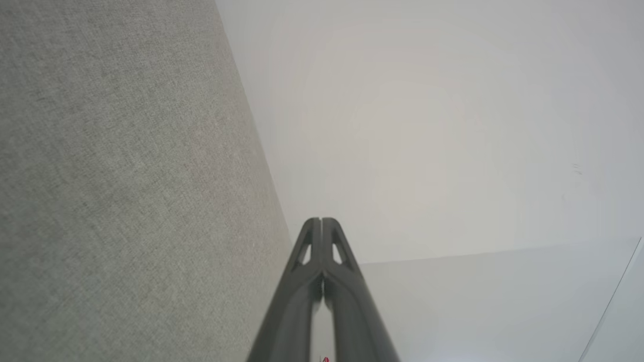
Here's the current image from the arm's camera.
The distance from the camera to the surface at x=60, y=5 is 6 in.
The distance separating the surface at x=61, y=265 and the surface at x=175, y=337 is roughly 4 in.
From the lens, the surface at x=93, y=288 is about 6 in away.
